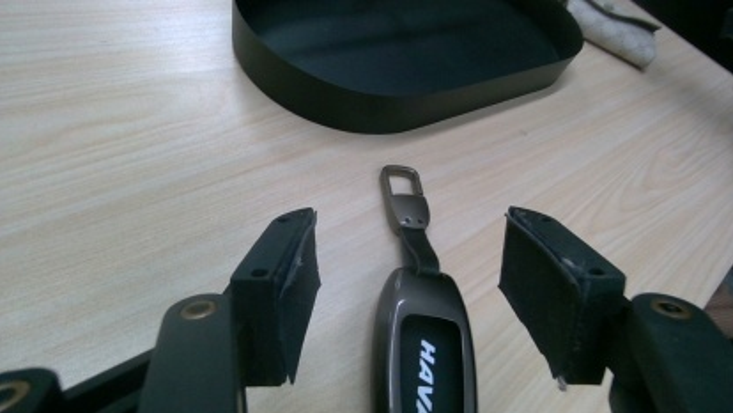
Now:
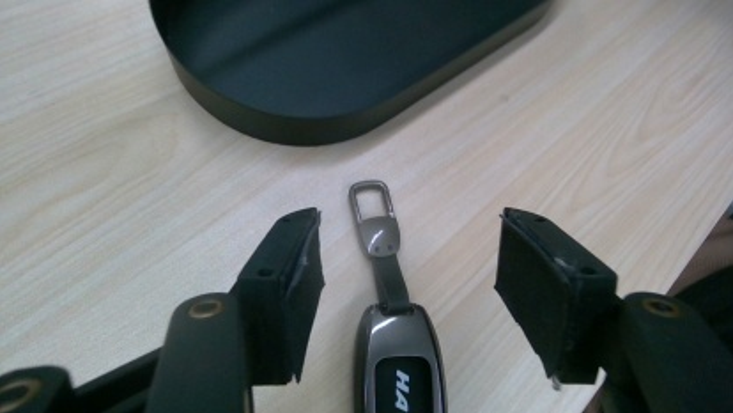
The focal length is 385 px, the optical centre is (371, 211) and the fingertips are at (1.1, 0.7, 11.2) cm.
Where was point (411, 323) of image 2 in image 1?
[441, 289]
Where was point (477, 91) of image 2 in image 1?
[498, 122]
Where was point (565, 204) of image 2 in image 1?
[584, 226]
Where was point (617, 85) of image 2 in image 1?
[620, 144]
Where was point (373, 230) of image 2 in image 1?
[405, 204]
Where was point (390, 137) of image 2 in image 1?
[421, 140]
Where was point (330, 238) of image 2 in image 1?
[356, 211]
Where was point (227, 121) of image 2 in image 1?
[273, 95]
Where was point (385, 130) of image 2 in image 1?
[416, 134]
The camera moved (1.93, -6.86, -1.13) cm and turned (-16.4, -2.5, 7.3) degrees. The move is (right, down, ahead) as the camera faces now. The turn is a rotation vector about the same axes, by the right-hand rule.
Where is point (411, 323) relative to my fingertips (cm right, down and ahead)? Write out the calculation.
In image 1: (441, 289)
Lens distortion: small
Without the rotation = (441, 289) rotated by (16.4, 2.5, -7.3) degrees = (460, 168)
Disparity in y = 168 - 323 = -155 px
Pixels from centre = 168 - 211 = -43 px
Depth = (focal length · move down - pixels from centre · move ahead) / disparity = (385 · (-6.86) - (-43) · (-1.13)) / (-155) = (-2641.1 - 48.59) / (-155) = -2689.69 / (-155) = 17.4 cm
Right of the camera = (x - centre x) · depth / focal length = (411 - 371) · 17.4 / 385 = 1.8 cm
Down from the camera = (y - centre y) · depth / focal length = (323 - 211) · 17.4 / 385 = 5.1 cm
From the fingertips = (right, down, depth) - fingertips = (1.8, 5.1, 17.4) - (1.1, 0.7, 11.2) = (0.7, 4.4, 6.2) cm
Between the fingers? no
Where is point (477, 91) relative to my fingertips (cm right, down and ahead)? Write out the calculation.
In image 1: (498, 122)
Lens distortion: small
Without the rotation = (498, 122) rotated by (16.4, 2.5, -7.3) degrees = (513, -28)
Disparity in y = -28 - 91 = -119 px
Pixels from centre = -28 - 211 = -239 px
Depth = (focal length · move down - pixels from centre · move ahead) / disparity = (385 · (-6.86) - (-239) · (-1.13)) / (-119) = (-2641.1 - 270.07) / (-119) = -2911.17 / (-119) = 24.5 cm
Right of the camera = (x - centre x) · depth / focal length = (477 - 371) · 24.5 / 385 = 6.7 cm
Down from the camera = (y - centre y) · depth / focal length = (91 - 211) · 24.5 / 385 = -7.6 cm
From the fingertips = (right, down, depth) - fingertips = (6.7, -7.6, 24.5) - (1.1, 0.7, 11.2) = (5.6, -8.3, 13.3) cm
Between the fingers? no
